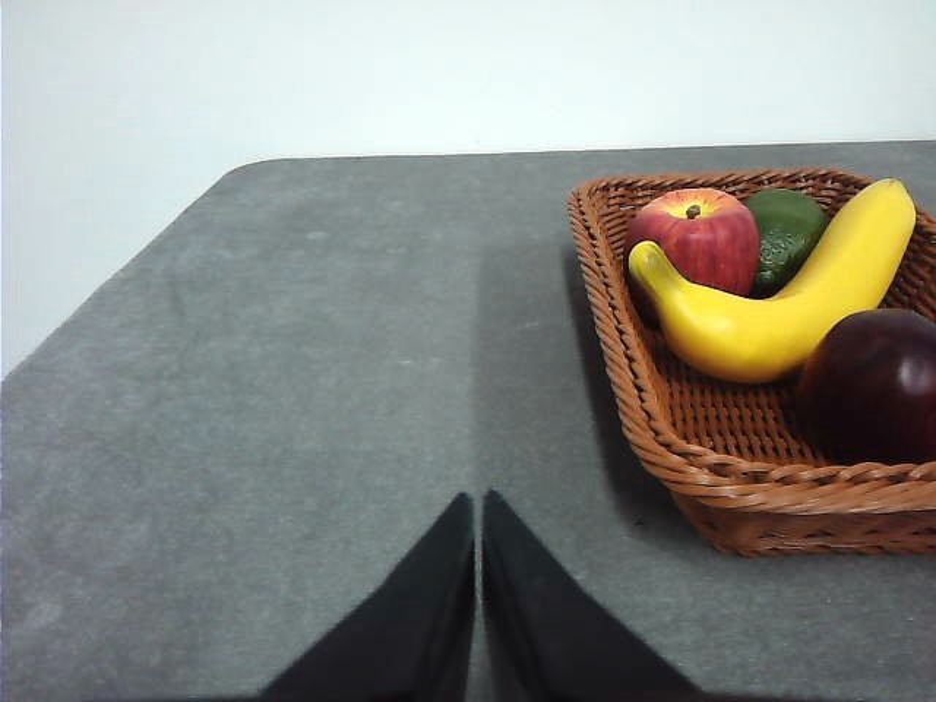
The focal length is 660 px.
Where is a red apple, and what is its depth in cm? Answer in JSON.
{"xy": [704, 227], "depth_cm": 33.4}
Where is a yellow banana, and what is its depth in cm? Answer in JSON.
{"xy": [739, 340], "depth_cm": 29.7}
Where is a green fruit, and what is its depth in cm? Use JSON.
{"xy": [791, 220], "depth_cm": 36.8}
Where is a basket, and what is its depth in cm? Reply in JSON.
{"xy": [755, 489], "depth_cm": 20.6}
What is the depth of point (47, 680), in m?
0.222
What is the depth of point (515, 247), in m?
0.501
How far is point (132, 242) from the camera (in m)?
0.755
